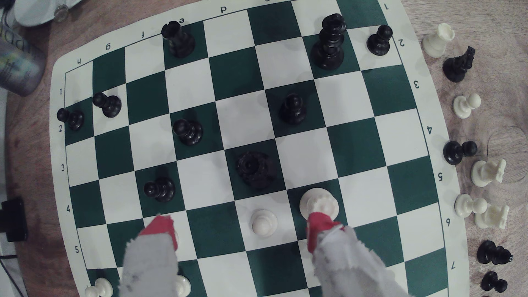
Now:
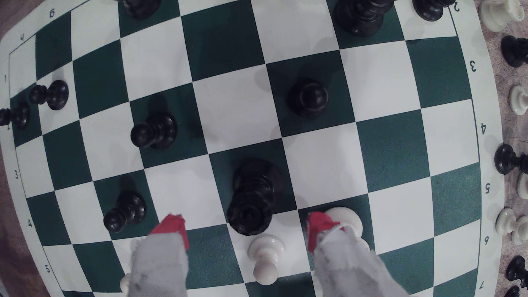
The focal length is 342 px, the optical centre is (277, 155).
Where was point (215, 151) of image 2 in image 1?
[229, 147]
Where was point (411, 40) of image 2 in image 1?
[365, 70]
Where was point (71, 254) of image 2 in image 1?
[104, 233]
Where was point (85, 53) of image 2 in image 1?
[137, 78]
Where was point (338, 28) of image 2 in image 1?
[313, 65]
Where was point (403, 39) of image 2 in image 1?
[359, 69]
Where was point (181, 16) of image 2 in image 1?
[209, 58]
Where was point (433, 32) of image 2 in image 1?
[382, 63]
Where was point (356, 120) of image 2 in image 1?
[326, 126]
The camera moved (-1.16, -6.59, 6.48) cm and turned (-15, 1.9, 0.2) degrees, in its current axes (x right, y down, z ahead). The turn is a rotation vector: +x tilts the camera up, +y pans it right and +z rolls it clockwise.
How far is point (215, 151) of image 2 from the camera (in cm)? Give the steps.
Same point in image 1: (229, 147)
Lens distortion: small
With the camera's turn undone = (229, 147) rotated by (15, -1.9, -0.2) degrees = (215, 55)
Disparity in y = 55 - 151 = -96 px
Pixels from centre = 55 - 155 = -100 px
Depth = (focal length × move down - pixels from centre × move ahead) / disparity = (342 × (-6.59) - (-100) × 6.48) / (-96) = (-2253.78 - (-648)) / (-96) = -1605.78 / (-96) = 16.7 cm
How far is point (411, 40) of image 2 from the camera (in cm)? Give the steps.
Same point in image 1: (365, 70)
Lens distortion: too large to triangulate
Estimated depth ≈ 15.8 cm
